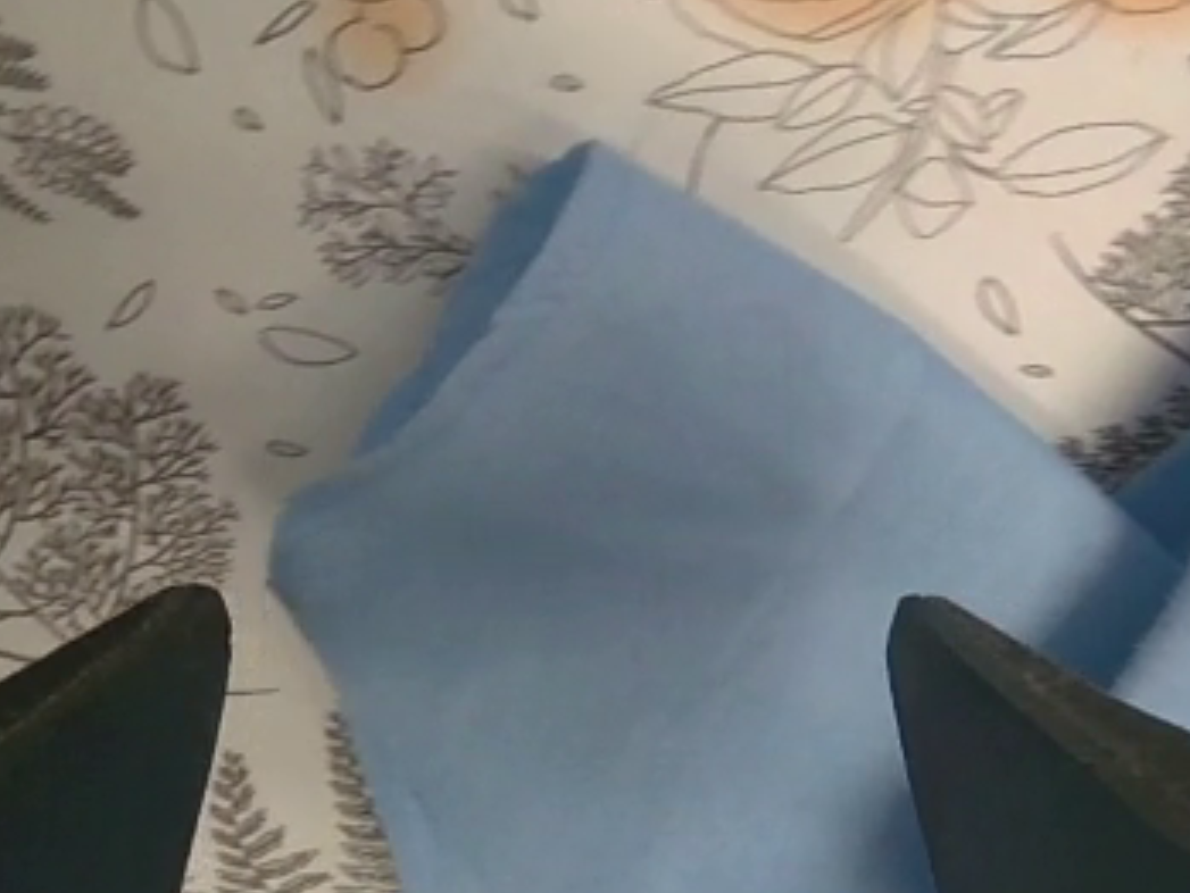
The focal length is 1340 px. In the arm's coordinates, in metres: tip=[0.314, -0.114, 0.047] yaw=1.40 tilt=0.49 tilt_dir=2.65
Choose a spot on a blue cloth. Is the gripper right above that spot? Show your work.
Blue cloth: pixel (598, 581)
Spot straight below the gripper: (526, 532)
Offset right in the picture ≈ 0.009 m
Offset up in the picture ≈ -0.008 m
Picture right, in the arm's axes = (cos(yaw), sin(yaw)) = (cos(1.40), sin(1.40)) = (0.170, 0.985)
Picture up, in the arm's axes = (-sin(yaw), cos(yaw)) = (-0.985, 0.170)
Move = offset right × picture right + offset up × picture up = 0.009 × (0.170, 0.985) + (-0.008) × (-0.985, 0.170) = (0.009, 0.008) m
New position = tip + move = (0.314, -0.114) + (0.009, 0.008) = (0.323, -0.106) m
Length of the move = √(0.009² + 0.008²) = 0.012 m
Lined up (within 0.02 m)? 0.012 < 0.02, so yes
